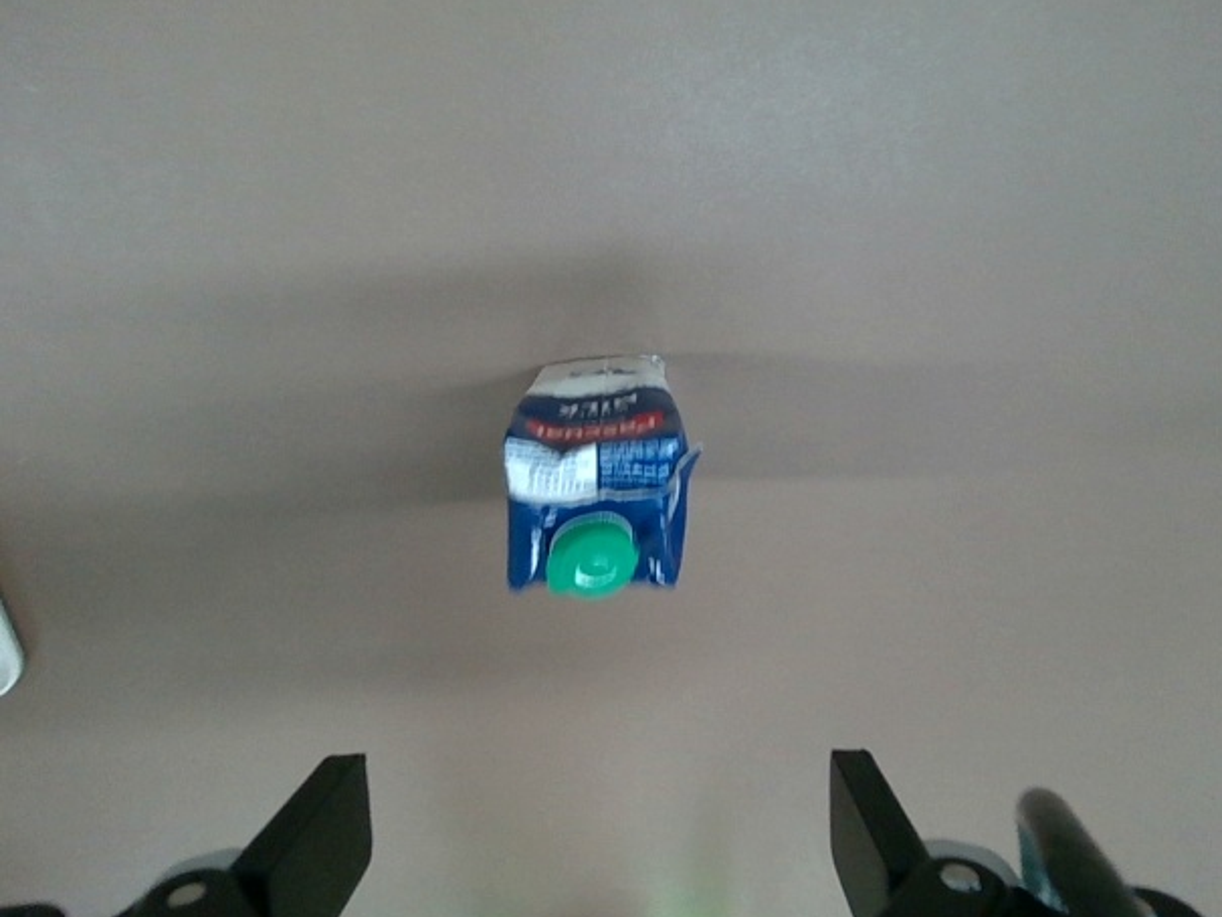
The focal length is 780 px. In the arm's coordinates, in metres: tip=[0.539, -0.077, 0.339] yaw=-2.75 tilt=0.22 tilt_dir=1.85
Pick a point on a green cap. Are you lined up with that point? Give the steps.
Green cap: at (594, 548)
Going straight down, the gripper lands at: (627, 513)
Gap right in the picture ≈ -0.012 m
Gap up in the picture ≈ -0.011 m
Picture right, in the arm's axes = (cos(yaw), sin(yaw)) = (cos(-2.75), sin(-2.75)) = (-0.924, -0.382)
Picture up, in the arm's axes = (-sin(yaw), cos(yaw)) = (0.382, -0.924)
Move = gap right × picture right + gap up × picture up = -0.012 × (-0.924, -0.382) + (-0.011) × (0.382, -0.924) = (0.007, 0.015) m
New position = tip + move = (0.539, -0.077) + (0.007, 0.015) = (0.546, -0.062) m
Length of the move = √(0.007² + 0.015²) = 0.017 m
Lined up (within 0.02 m)? 0.017 < 0.02, so yes
